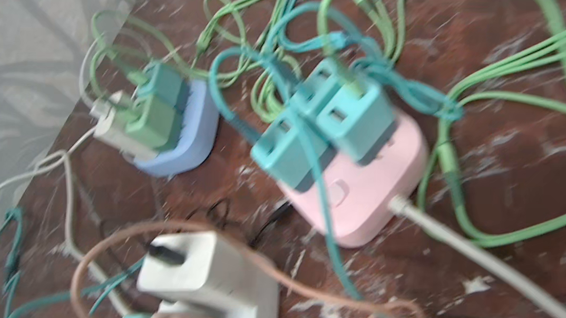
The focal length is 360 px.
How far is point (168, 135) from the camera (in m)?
0.368
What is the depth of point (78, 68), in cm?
74.3
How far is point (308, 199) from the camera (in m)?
0.260
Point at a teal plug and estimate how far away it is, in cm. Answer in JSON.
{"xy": [357, 124], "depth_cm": 21.7}
